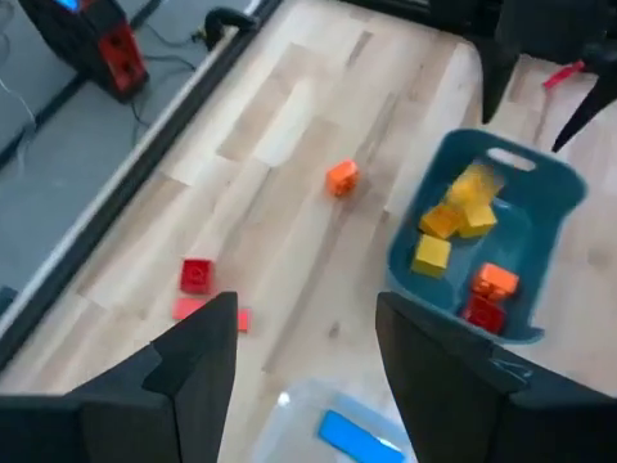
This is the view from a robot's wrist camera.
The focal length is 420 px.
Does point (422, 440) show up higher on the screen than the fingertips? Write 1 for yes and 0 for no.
0.
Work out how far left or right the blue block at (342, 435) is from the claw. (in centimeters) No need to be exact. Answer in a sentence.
I need to move sideways to line up with the blue block at (342, 435), and the move is 5 centimeters right.
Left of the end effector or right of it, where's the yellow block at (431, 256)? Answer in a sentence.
The yellow block at (431, 256) is positioned to the gripper's right.
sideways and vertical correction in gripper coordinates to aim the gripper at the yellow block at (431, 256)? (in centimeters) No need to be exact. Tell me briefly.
Move the gripper 15 centimeters right and 11 centimeters down.
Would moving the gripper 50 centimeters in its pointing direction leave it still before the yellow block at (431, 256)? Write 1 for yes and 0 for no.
0
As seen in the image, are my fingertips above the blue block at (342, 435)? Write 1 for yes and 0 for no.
1.
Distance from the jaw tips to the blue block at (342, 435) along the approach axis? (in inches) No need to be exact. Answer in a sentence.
Along the tool axis, the blue block at (342, 435) sits beyond the tool tip by 7 inches.
